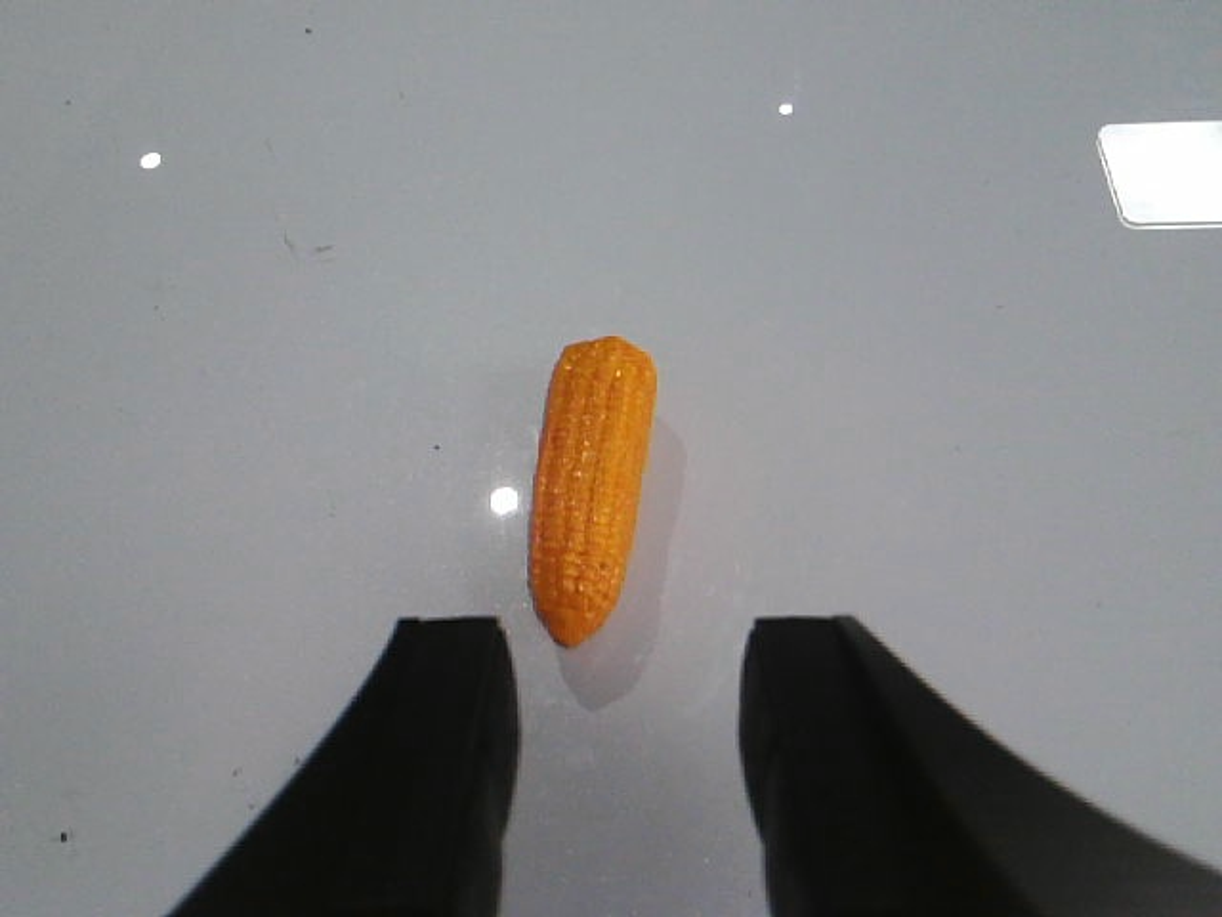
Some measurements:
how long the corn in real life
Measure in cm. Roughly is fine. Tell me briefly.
Approximately 13 cm.
